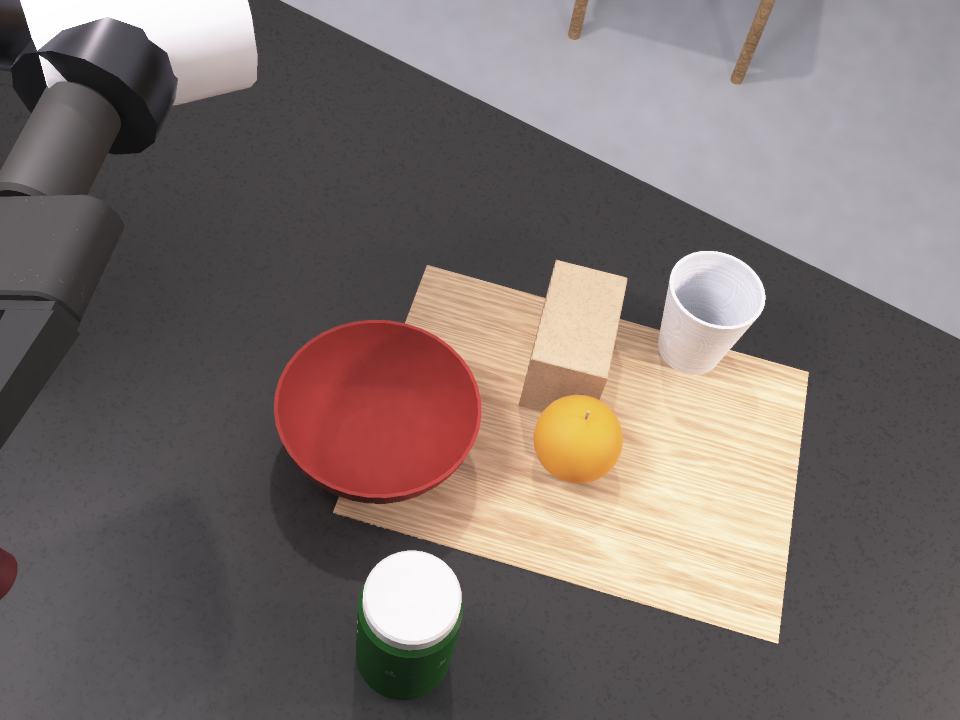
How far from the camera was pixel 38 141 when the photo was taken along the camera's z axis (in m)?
0.585

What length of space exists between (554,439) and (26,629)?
0.419 metres

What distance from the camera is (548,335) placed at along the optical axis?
907mm

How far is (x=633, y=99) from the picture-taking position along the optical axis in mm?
2408

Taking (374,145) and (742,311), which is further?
(374,145)

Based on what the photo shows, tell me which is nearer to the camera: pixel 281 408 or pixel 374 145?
pixel 281 408

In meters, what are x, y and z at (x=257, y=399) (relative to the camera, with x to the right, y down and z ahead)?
(-0.188, 0.033, 0.932)

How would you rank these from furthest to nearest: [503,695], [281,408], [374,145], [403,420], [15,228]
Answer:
[374,145] > [403,420] > [281,408] > [503,695] > [15,228]

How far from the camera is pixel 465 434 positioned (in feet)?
2.923

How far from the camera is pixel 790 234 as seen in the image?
2.241 m

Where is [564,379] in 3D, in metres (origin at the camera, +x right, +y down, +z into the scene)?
(0.069, 0.016, 0.905)

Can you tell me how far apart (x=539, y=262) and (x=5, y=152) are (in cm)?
51.9

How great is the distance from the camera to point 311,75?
3.777 ft

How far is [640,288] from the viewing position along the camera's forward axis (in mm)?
1044

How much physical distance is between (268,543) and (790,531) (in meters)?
0.428

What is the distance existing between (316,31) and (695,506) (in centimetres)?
65.3

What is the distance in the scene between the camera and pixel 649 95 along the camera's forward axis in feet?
7.943
